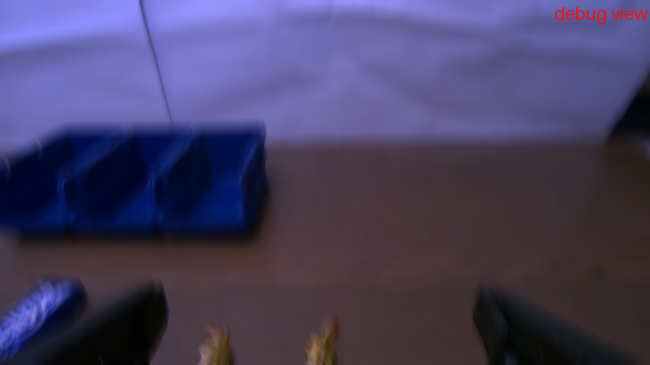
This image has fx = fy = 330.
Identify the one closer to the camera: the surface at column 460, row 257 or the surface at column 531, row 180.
The surface at column 460, row 257 is closer to the camera.
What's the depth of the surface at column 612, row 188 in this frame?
Looks like 45.8 centimeters.
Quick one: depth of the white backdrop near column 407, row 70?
The camera is 54.7 centimeters from the white backdrop near column 407, row 70.
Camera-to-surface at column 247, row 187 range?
The camera is 37.4 centimeters from the surface at column 247, row 187.
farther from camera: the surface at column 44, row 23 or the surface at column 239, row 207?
The surface at column 44, row 23 lies farther out.
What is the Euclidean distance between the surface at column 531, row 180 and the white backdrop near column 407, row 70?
Estimated: 25.5 centimeters.
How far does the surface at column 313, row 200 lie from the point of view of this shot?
Close to 45.0 centimeters.
